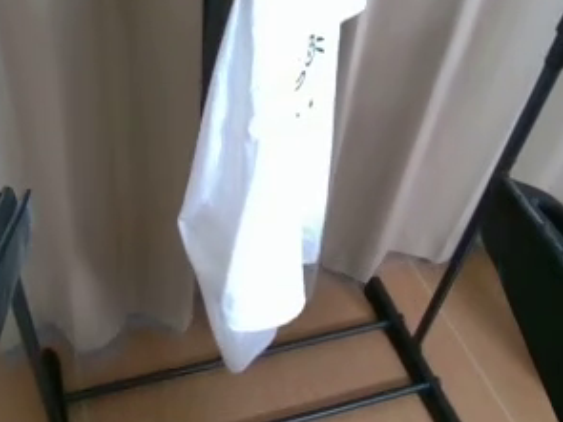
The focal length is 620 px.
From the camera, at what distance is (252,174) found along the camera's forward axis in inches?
19.51

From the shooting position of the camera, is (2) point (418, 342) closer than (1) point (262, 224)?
No

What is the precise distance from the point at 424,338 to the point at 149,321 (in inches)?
23.23

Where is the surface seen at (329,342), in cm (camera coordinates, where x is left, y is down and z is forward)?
(-10.3, 29.3, 141.0)

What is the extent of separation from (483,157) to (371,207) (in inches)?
9.58

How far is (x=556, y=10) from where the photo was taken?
1078mm

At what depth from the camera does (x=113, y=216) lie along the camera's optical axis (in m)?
1.085

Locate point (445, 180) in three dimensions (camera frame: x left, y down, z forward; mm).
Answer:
(-346, -65, 1387)

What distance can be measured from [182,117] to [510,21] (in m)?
0.589

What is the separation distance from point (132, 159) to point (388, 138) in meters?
0.481

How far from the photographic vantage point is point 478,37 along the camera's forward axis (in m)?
1.150

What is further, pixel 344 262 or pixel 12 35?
pixel 344 262

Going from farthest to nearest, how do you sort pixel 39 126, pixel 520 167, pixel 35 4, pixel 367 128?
pixel 520 167
pixel 367 128
pixel 39 126
pixel 35 4

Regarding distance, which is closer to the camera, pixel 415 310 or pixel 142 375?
pixel 142 375

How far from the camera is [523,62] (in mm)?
1154

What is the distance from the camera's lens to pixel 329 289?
151.1 cm

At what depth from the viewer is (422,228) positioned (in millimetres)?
1500

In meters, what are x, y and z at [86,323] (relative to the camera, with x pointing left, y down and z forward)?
(0.386, 0.222, 1.201)

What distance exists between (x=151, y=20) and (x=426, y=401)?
0.945m

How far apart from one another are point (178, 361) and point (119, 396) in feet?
0.476

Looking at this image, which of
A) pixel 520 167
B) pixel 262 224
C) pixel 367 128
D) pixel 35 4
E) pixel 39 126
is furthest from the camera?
pixel 520 167

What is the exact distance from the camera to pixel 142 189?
106.6 cm

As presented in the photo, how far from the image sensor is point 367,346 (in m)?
1.413
